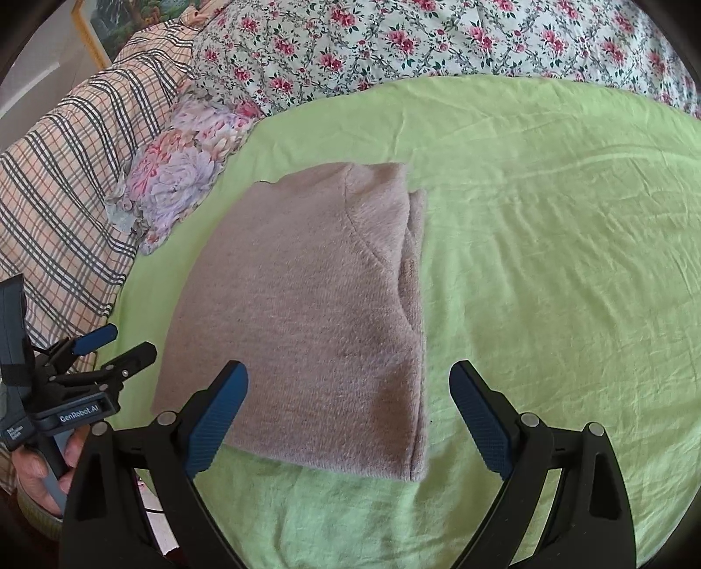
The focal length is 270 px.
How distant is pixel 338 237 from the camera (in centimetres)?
19.8

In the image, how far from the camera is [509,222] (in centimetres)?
22.1

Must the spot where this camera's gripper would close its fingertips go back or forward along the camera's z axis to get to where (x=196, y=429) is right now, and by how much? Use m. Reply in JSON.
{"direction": "back", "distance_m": 0.065}

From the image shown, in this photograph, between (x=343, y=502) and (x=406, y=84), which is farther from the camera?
(x=406, y=84)

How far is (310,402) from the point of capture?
151 mm

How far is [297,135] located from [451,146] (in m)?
0.28

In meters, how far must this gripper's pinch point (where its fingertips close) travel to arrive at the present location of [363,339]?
0.03

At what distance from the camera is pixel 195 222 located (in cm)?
44.5

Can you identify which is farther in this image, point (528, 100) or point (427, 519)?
point (528, 100)

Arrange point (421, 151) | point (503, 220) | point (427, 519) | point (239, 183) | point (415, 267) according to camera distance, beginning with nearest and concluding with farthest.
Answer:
1. point (427, 519)
2. point (415, 267)
3. point (503, 220)
4. point (421, 151)
5. point (239, 183)

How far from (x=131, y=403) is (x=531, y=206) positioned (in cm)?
52.5

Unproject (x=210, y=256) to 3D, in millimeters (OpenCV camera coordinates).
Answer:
(-134, -36, 241)

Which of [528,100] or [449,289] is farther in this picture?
[528,100]

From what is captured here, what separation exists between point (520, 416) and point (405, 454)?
71 millimetres

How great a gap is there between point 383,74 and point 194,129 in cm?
43.8

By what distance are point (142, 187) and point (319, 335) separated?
0.58 meters

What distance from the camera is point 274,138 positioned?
46.7cm

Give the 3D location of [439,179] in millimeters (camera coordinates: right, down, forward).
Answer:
(106, -131, 280)

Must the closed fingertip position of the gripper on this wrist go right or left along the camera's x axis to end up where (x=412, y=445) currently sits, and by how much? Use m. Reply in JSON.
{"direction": "right", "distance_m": 0.033}

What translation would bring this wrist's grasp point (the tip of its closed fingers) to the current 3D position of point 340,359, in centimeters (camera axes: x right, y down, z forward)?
(-0.5, 0.3, 2.9)

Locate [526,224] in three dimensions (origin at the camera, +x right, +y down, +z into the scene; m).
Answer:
(0.170, -0.065, 0.211)

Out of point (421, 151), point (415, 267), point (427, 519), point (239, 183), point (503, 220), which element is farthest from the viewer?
point (239, 183)

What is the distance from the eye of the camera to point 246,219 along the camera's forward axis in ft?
0.84

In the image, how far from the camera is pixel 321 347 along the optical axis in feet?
0.54

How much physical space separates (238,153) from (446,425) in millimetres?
622

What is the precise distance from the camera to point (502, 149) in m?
0.27

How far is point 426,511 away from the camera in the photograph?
4.75 inches
